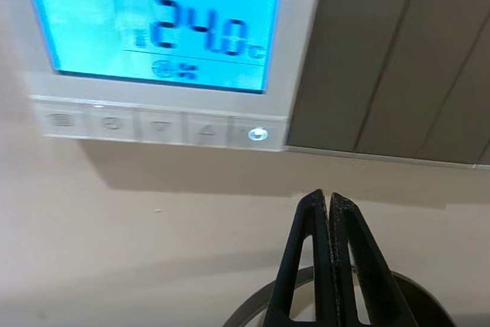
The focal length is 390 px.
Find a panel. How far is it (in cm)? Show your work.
Position in the image: (295, 57)
Opposite edges: (23, 73), (300, 73)
Apparent size = 300 − 23 = 277 px
Physical size ≈ 8.4 cm
Depth = focal length × physical size / apparent size = 390 × 8.4 / 277 = 11.8 cm
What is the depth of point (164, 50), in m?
0.12
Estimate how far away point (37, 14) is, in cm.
10.4
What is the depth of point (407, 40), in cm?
12.7
